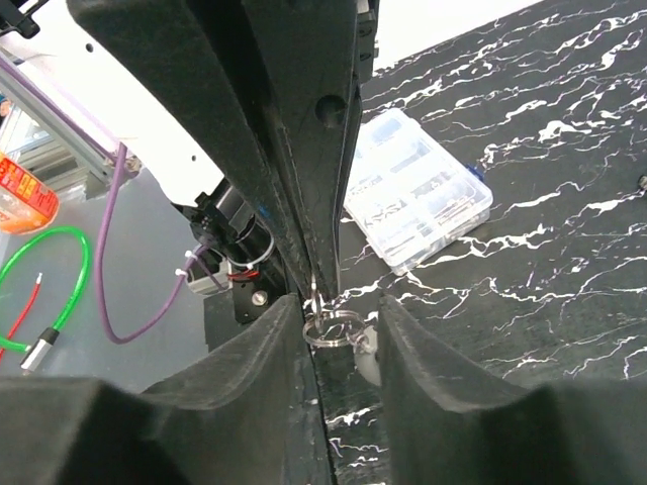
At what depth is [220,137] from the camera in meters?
0.11

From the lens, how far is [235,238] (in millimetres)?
488

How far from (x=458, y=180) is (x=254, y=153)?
400 millimetres

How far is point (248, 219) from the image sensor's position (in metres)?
0.48

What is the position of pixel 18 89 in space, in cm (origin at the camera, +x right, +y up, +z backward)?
(-42.8, 21.5, -63.0)

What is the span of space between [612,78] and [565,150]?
0.434 ft

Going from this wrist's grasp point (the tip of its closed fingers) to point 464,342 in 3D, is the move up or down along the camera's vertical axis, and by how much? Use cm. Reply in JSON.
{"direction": "down", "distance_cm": 7.8}

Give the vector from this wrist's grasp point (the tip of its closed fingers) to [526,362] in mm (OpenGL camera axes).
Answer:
(188, -91, -243)

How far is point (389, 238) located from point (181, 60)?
0.40 metres

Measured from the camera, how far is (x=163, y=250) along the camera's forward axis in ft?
2.10

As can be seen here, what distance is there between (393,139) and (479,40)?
25.8 cm

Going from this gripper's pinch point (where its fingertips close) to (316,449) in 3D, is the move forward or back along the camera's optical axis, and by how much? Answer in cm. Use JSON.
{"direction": "forward", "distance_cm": 26.6}

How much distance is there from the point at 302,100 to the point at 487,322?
375 mm

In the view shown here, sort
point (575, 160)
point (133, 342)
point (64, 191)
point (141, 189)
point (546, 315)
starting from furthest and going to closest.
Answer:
point (64, 191), point (141, 189), point (133, 342), point (575, 160), point (546, 315)

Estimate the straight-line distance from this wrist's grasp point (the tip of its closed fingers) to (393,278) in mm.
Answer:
349

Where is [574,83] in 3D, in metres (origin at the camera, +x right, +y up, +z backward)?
(0.326, 0.207, -0.553)

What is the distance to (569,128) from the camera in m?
0.52

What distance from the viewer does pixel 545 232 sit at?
0.46 metres

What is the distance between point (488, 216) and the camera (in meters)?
0.48

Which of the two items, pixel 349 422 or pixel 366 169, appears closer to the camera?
pixel 349 422

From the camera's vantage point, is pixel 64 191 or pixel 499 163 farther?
pixel 64 191

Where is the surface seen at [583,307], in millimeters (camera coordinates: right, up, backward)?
(246, -62, -401)

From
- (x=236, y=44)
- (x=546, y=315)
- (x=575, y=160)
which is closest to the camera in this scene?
(x=236, y=44)

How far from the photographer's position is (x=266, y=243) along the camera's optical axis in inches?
20.97

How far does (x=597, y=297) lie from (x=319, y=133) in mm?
395

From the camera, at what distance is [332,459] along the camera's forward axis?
40.6 cm

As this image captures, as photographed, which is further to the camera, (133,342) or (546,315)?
(133,342)
